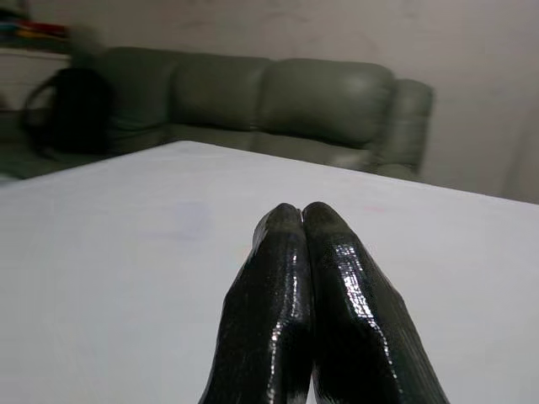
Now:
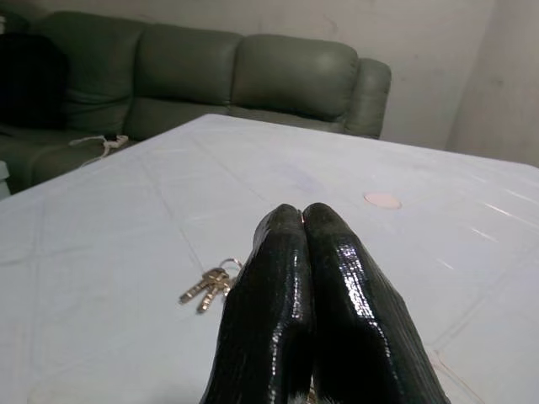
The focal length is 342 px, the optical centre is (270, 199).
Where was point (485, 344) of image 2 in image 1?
out of view
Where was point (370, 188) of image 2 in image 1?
hidden
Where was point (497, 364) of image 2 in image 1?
out of view
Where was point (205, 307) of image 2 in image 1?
out of view
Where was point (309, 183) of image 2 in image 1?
[187, 224]
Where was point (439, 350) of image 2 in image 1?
out of view
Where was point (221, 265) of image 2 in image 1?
out of view
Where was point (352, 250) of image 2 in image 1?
on the gripper
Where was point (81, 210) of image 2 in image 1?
out of view
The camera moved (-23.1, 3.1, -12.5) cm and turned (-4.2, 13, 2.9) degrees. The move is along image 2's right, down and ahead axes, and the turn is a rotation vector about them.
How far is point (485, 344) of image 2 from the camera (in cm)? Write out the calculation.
Same point in image 1: out of view, so can't triangulate
Depth by eye ≈ 23.2 cm
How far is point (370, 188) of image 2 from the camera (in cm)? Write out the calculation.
Same point in image 1: hidden, so can't triangulate
Depth by eye ≈ 49.5 cm
